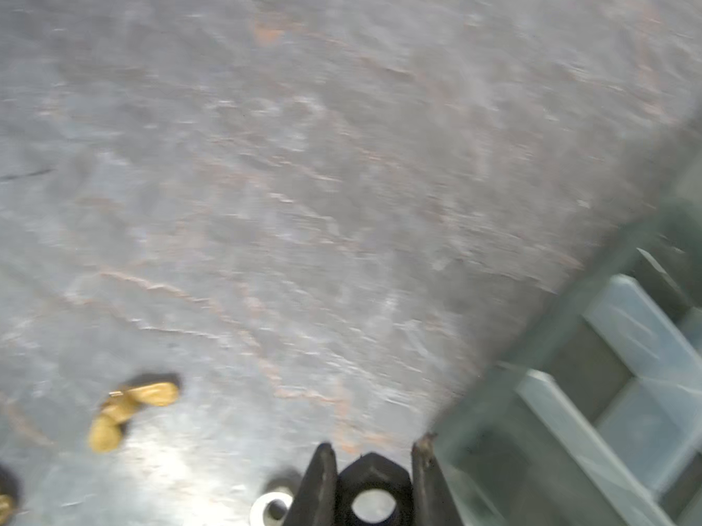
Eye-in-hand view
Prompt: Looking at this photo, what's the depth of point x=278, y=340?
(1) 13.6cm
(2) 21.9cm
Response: 2

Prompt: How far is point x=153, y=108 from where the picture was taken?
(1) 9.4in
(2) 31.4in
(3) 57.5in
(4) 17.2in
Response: 1

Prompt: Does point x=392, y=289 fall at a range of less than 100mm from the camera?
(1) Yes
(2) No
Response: 2

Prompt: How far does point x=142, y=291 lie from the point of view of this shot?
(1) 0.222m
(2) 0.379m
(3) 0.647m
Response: 1

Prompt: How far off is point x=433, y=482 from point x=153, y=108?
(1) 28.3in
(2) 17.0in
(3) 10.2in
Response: 3

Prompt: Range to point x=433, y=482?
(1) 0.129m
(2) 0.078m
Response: 2

